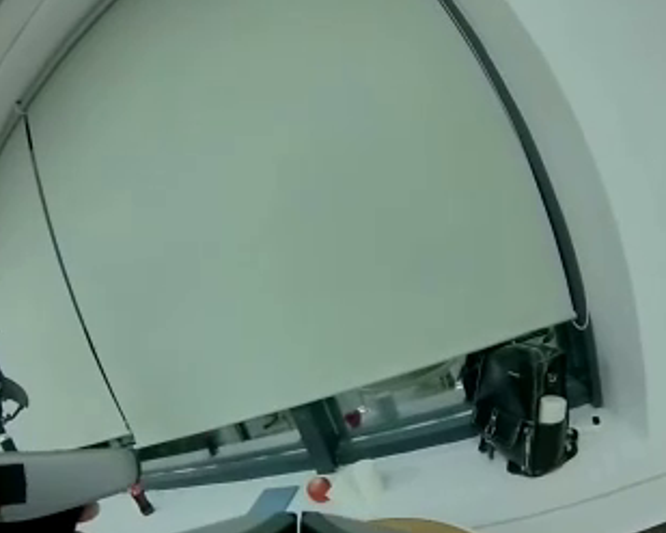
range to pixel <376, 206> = 92.8 cm.
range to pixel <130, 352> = 114.2 cm.
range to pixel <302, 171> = 97.2 cm.
